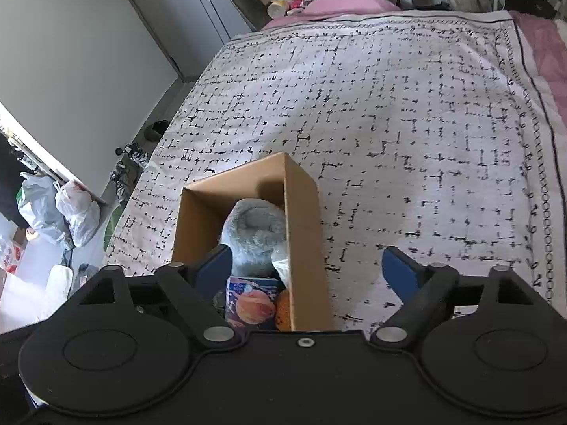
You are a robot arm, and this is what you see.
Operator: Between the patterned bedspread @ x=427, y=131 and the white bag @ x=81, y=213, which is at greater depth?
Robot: white bag
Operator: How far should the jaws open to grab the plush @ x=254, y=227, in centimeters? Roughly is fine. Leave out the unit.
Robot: 6
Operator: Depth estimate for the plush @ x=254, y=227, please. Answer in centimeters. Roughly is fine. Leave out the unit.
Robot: 31
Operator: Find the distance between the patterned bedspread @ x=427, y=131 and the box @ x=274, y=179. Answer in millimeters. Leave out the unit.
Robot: 219
